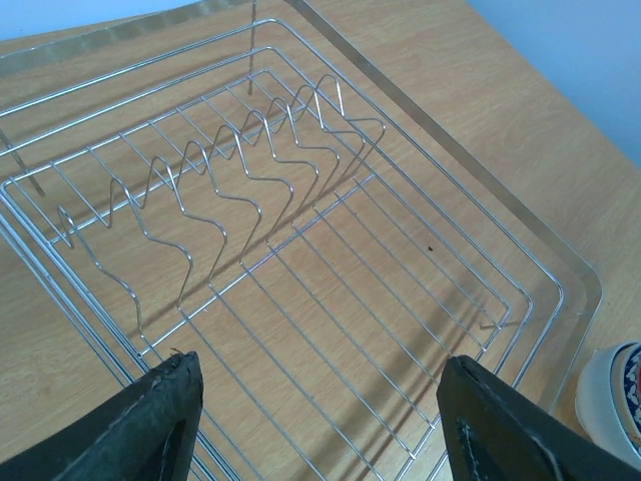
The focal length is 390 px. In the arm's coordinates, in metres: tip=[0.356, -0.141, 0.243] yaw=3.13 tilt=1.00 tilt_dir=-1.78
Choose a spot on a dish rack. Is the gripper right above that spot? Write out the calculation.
Dish rack: at (263, 222)
Going straight down, the gripper lands at: (228, 431)
Error right in the picture: about 0.012 m
Error up in the picture: about 0.180 m
Picture right, in the arm's axes = (cos(yaw), sin(yaw)) = (cos(3.13), sin(3.13)) = (-1.000, 0.012)
Picture up, in the arm's axes = (-sin(yaw), cos(yaw)) = (-0.012, -1.000)
Move = error right * picture right + error up * picture up = 0.012 * (-1.000, 0.012) + 0.180 * (-0.012, -1.000) = (-0.014, -0.180) m
New position = tip + move = (0.356, -0.141) + (-0.014, -0.180) = (0.342, -0.321) m
Distance to move = sqrt((-0.014)^2 + (-0.180)^2) = 0.181 m
Lined up (within 0.02 m)? 0.181 >= 0.02, so no
